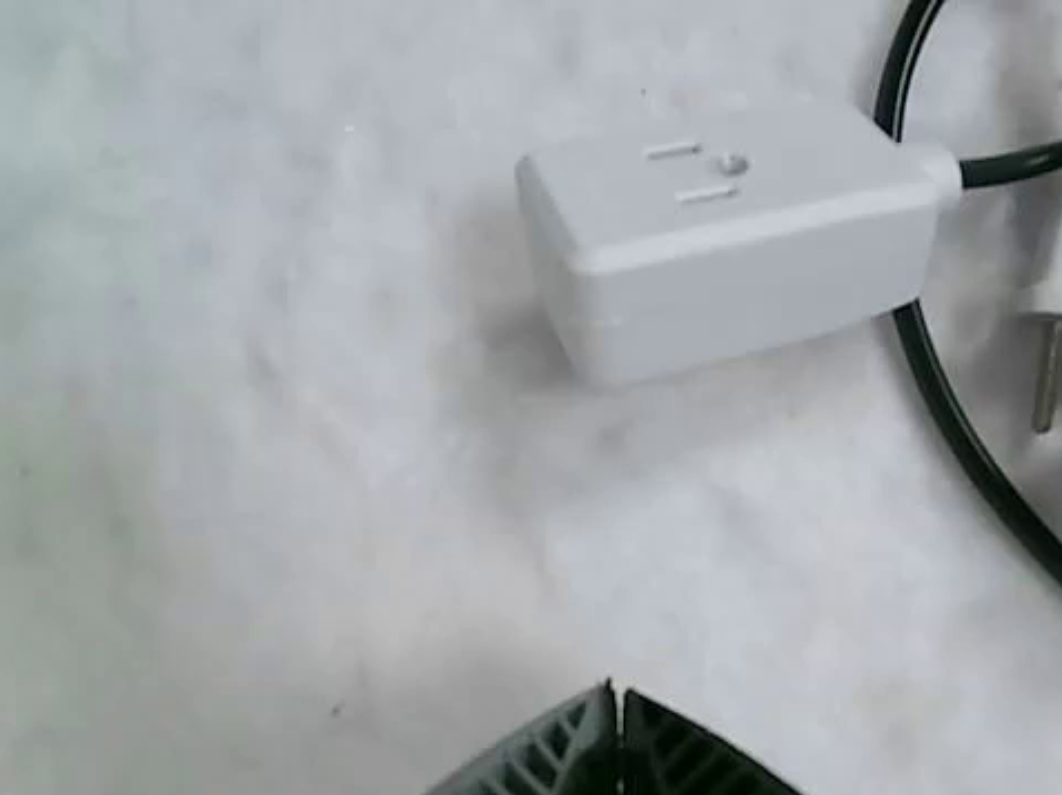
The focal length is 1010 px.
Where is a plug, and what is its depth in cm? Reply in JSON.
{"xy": [691, 243], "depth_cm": 10.9}
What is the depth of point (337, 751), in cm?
13.1
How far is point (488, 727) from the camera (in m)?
0.13
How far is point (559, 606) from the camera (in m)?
0.13
